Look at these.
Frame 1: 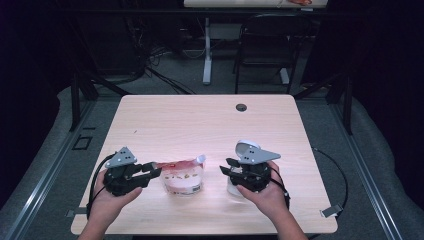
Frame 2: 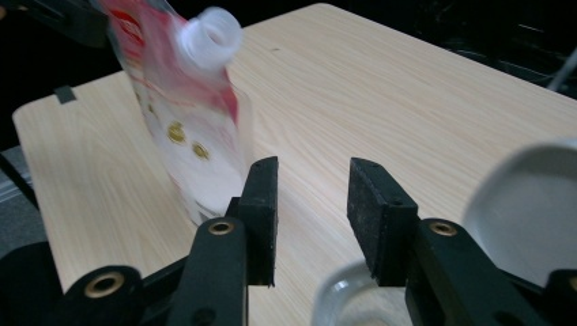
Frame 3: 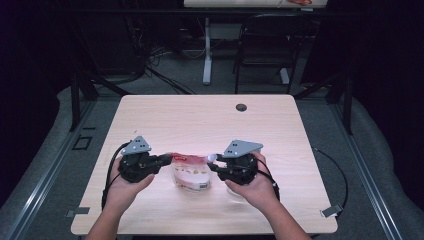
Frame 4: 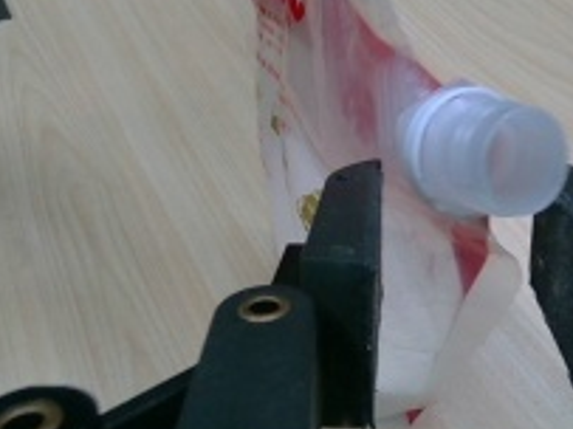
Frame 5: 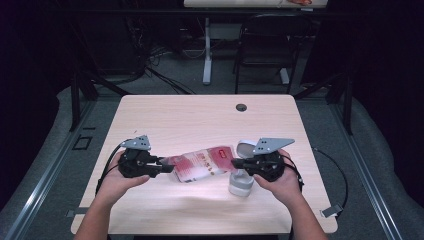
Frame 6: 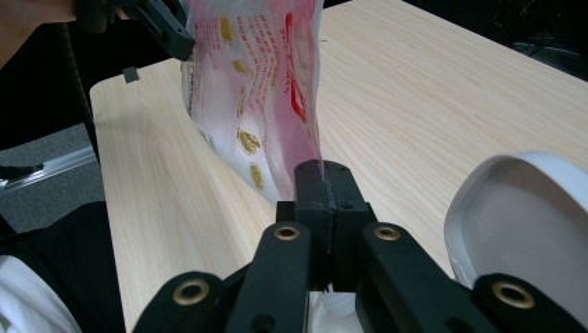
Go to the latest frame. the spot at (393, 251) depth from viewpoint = 6.7 cm.
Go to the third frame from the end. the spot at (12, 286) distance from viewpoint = 32.2 cm.
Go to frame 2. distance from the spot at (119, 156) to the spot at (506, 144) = 45.0 cm.
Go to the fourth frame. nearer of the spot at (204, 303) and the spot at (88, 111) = The spot at (204, 303).
